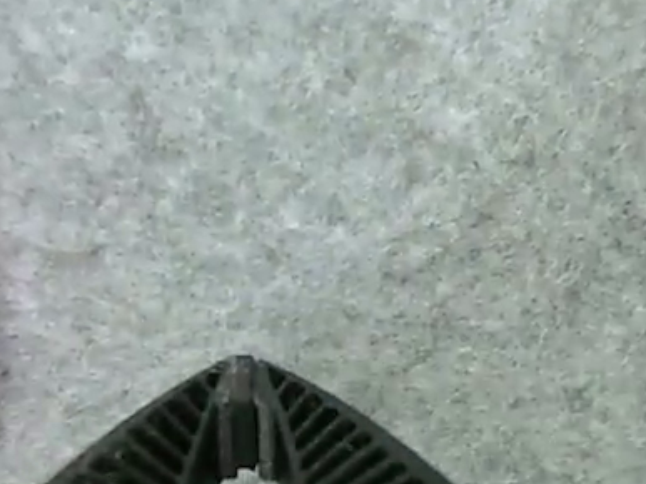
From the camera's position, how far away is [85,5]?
125 millimetres

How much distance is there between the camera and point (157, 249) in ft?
0.435

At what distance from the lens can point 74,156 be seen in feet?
0.421

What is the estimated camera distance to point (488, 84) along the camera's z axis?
0.440ft

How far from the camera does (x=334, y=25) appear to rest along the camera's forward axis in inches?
5.10

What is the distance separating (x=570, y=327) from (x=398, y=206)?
4.0 centimetres

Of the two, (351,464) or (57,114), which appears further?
(57,114)

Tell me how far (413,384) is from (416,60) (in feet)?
0.192

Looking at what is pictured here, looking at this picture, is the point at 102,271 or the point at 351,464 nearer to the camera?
the point at 351,464

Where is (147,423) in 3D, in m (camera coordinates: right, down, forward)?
(-0.025, 0.026, 0.107)

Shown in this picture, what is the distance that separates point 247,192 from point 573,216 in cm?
5.9

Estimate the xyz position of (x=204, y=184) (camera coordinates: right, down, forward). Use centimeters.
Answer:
(-2.1, -1.0, 13.1)

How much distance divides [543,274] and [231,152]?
0.061 metres

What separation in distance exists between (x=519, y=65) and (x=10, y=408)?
108mm

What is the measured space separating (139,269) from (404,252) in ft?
0.155

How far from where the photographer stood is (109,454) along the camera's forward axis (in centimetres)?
9.9

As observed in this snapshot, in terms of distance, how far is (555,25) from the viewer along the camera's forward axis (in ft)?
0.438

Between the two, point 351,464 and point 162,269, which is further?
point 162,269

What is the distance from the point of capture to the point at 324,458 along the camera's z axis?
10.0cm

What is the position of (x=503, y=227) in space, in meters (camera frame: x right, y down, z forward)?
(0.032, -0.003, 0.139)

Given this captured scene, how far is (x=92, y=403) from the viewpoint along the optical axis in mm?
136
